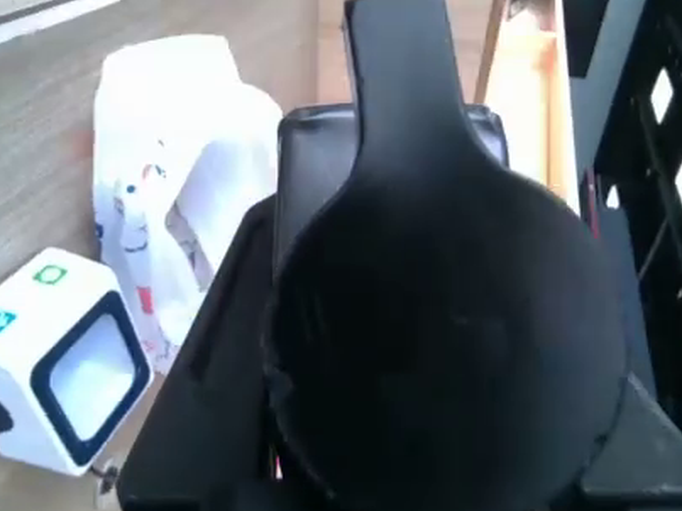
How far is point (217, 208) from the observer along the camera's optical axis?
1.818 feet

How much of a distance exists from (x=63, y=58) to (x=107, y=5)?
0.054m

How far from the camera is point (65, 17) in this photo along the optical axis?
0.334 m

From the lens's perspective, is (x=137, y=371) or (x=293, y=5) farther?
(x=293, y=5)

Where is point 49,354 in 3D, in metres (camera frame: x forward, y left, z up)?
(0.309, 0.168, -0.057)

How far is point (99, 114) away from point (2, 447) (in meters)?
0.231

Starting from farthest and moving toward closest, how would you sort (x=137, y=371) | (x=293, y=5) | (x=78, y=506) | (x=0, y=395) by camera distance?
(x=293, y=5), (x=78, y=506), (x=137, y=371), (x=0, y=395)

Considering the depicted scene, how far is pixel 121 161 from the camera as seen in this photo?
372 millimetres

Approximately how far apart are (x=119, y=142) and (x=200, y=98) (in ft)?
0.208

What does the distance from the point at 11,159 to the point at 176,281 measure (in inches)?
5.61

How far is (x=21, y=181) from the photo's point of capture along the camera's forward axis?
329 millimetres

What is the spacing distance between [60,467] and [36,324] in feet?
0.359

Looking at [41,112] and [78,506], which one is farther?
[78,506]

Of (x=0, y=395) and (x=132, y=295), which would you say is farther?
(x=132, y=295)

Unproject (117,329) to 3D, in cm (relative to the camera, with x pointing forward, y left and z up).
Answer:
(36.5, 15.1, -4.9)

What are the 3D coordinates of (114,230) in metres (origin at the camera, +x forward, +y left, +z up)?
(0.393, 0.166, 0.018)

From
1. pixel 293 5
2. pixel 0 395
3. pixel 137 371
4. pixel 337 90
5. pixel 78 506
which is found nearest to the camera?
pixel 0 395

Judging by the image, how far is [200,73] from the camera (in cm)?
38.9

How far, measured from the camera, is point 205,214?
1.788 ft

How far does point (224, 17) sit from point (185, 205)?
188 mm

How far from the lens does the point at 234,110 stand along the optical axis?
1.283 feet

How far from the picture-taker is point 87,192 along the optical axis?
390 mm

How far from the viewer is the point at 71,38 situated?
34.0cm
